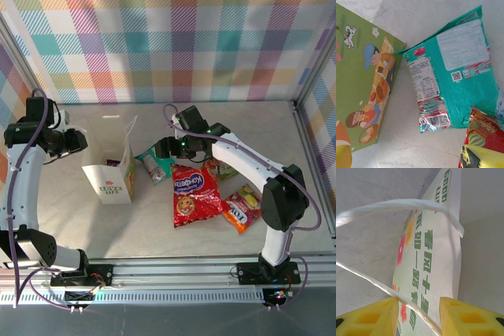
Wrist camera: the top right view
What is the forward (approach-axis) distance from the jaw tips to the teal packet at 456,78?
around 5 inches

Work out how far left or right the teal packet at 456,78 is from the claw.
right 3 inches

